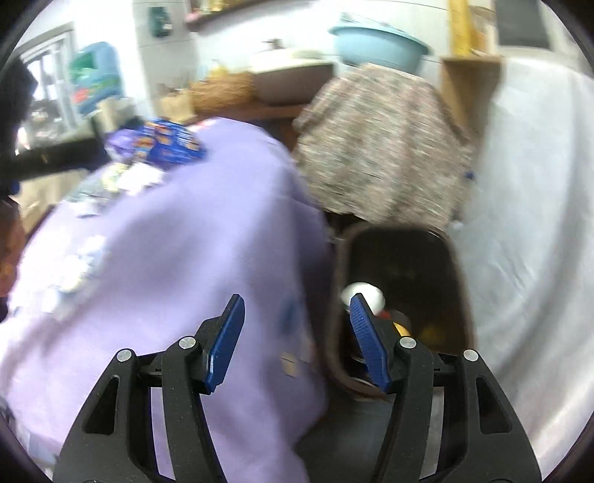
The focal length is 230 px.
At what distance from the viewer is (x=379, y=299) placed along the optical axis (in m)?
0.369

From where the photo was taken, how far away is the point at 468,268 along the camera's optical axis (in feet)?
1.248

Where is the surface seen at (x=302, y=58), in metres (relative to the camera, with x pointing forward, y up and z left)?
(0.511, 0.526, -0.015)

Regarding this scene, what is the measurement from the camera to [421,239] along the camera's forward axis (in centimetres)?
38.2

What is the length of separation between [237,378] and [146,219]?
185mm

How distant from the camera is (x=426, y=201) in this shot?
2.134 ft

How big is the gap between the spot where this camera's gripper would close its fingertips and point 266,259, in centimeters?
7.7

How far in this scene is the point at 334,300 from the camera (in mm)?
306

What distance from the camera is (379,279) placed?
1.542 ft

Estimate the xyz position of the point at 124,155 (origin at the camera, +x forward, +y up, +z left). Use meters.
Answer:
(0.311, 0.157, 0.320)

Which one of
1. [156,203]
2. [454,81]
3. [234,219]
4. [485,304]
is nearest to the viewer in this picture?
[234,219]

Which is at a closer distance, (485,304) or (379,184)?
(485,304)

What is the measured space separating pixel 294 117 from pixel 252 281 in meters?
0.620

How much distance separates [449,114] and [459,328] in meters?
0.608

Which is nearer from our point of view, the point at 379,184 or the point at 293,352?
the point at 293,352

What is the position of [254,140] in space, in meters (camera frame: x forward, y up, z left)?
(0.294, 0.139, 0.060)

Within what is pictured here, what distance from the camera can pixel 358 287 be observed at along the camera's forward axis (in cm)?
38.0

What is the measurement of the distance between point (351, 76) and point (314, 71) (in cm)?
11.0

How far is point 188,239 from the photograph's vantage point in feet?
0.575

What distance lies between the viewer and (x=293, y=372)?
21.5 cm

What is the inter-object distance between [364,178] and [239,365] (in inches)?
26.01

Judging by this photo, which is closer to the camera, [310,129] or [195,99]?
[310,129]

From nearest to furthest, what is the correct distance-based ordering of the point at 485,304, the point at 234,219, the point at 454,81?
the point at 234,219, the point at 485,304, the point at 454,81

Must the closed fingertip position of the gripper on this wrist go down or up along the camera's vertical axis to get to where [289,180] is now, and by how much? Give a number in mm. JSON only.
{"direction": "up", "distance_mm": 110}

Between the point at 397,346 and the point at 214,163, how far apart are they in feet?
0.901

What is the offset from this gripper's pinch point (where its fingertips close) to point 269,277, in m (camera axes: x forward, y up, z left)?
(0.071, 0.004, 0.026)

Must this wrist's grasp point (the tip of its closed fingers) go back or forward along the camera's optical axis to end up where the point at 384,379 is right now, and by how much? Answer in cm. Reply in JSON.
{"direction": "back", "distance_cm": 6.7}
